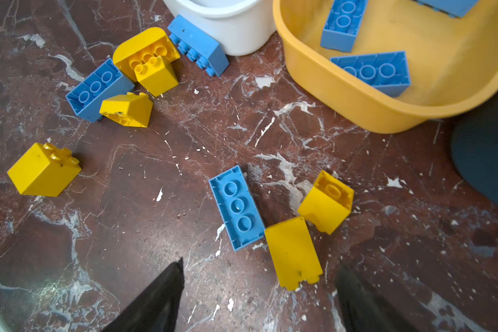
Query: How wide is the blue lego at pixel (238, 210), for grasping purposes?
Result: About 0.033 meters
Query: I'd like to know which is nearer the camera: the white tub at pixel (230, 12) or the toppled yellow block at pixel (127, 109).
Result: The white tub
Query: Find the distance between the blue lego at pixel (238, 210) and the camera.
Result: About 0.179 meters
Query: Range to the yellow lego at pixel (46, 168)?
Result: About 0.191 meters
